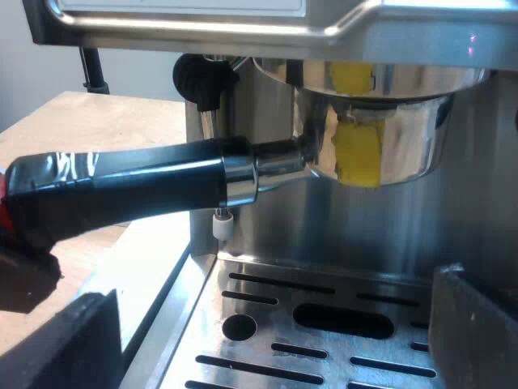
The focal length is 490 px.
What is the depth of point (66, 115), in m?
0.642
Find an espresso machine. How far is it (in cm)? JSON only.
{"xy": [243, 20], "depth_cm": 13.1}
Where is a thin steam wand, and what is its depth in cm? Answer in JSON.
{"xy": [219, 223], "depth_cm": 29.9}
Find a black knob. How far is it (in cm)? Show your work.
Pixel: (198, 77)
Edges: (186, 100), (216, 60)
Apparent size = √((216 − 186)² + (100 − 60)²) = 50 px
Real size ≈ 2.6 cm
Distance = focal length × real size / apparent size = 490 × 2.6 / 50 = 25.5 cm
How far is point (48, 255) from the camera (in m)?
0.174
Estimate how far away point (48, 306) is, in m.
0.367
